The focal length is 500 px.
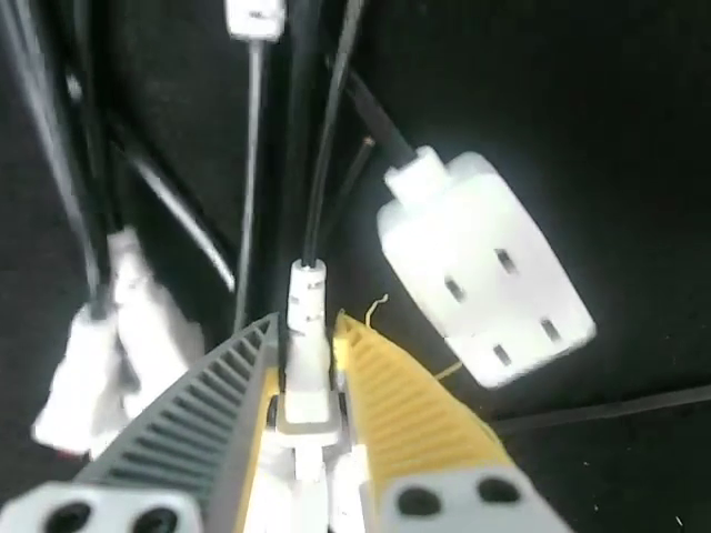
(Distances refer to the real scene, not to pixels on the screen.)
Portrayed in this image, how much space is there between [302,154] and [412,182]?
0.090 ft

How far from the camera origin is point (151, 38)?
10.4 cm

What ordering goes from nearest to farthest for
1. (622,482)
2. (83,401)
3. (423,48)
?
(423,48) < (83,401) < (622,482)

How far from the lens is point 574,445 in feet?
0.525

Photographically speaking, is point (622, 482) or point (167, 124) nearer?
point (167, 124)

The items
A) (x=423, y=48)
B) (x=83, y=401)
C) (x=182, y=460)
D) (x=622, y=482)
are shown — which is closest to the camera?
(x=182, y=460)

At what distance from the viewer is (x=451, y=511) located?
0.071m

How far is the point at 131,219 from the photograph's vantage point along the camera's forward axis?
0.410 ft

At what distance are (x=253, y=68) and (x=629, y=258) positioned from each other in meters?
0.103

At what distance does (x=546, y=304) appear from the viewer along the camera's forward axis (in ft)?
0.367

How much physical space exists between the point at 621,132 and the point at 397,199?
5.3 cm

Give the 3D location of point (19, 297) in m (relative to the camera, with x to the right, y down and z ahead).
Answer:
(-0.083, 0.009, 0.130)

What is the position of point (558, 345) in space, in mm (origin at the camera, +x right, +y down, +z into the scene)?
(49, 20, 116)

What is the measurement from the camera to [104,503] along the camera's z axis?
0.069 metres

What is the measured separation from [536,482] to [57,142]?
0.560 ft

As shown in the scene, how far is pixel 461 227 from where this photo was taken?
106 millimetres

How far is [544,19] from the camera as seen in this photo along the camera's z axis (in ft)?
0.340

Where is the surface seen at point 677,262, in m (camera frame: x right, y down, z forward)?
(0.086, 0.001, 0.131)

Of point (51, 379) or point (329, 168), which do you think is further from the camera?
point (51, 379)

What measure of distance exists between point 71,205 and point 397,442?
0.089 m

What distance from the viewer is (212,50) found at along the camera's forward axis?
0.348ft

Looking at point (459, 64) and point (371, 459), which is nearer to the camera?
point (371, 459)
